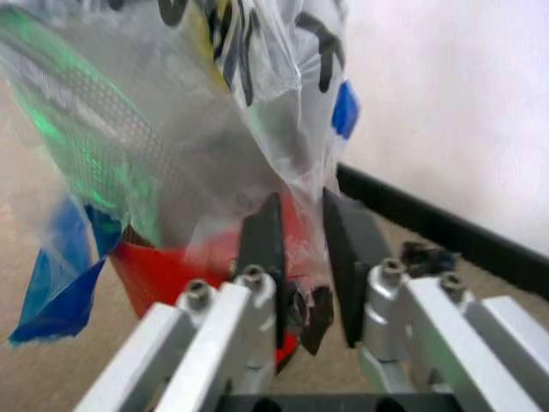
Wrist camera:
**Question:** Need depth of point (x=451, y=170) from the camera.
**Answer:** 41.5 cm

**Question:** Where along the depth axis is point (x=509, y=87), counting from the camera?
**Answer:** 33.4 cm

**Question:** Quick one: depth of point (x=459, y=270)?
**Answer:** 42.8 cm

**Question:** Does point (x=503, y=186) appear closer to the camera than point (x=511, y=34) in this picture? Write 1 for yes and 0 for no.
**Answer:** 0

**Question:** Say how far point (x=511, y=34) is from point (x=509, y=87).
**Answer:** 4.4 cm

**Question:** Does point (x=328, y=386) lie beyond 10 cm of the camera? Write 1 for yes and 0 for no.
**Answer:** 1

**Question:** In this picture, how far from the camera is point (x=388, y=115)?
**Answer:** 46.2 cm

